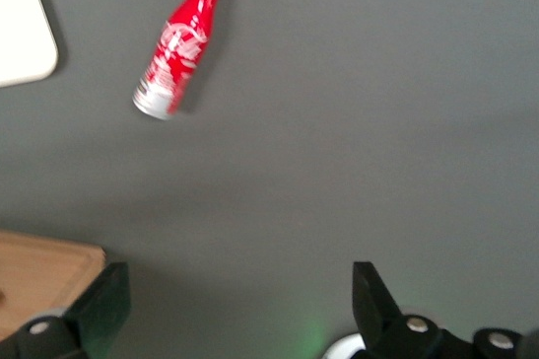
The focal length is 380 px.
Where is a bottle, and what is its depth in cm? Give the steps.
Position in the image: (184, 36)
Opposite edges: (163, 31), (203, 50)
Span in the image = √((203 − 163)² + (50 − 31)²) = 44 px
True span ≈ 4.8 cm
Distance from the camera = focal length × true span ÷ span in the image = 380 × 4.8 ÷ 44 = 41.5 cm
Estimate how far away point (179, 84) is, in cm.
43.7
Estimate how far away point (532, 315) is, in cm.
63.2
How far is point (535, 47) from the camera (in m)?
0.49
